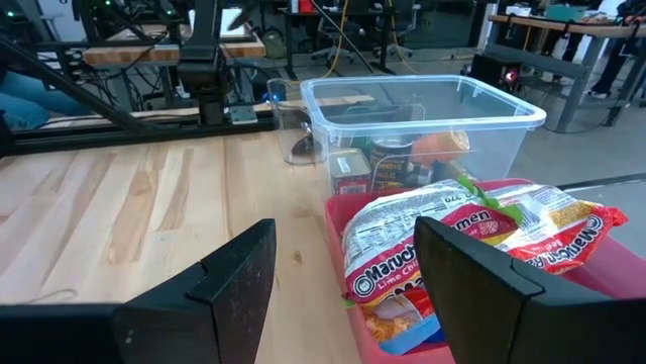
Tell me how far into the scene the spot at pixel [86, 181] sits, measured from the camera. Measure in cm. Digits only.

50.9

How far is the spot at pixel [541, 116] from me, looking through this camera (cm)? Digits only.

34.7

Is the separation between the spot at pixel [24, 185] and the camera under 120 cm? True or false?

True

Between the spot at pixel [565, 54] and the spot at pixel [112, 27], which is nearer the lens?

spot at pixel [112, 27]

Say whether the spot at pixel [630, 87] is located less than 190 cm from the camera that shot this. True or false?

False

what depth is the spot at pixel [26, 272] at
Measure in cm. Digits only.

34.8

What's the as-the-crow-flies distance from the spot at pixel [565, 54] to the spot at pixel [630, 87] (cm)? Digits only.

68.1

